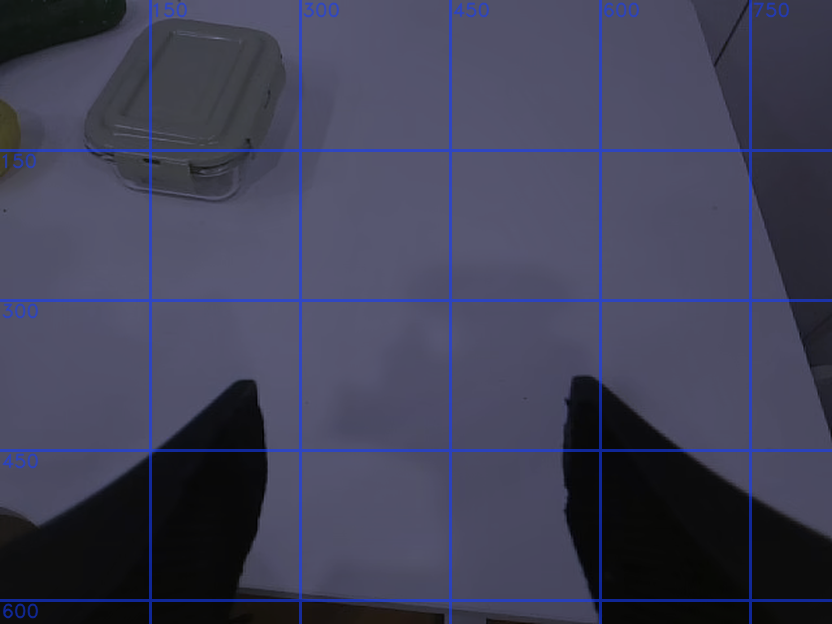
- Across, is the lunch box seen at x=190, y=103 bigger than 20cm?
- no
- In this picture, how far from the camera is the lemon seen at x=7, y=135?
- 42cm
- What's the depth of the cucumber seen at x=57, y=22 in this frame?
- 51cm
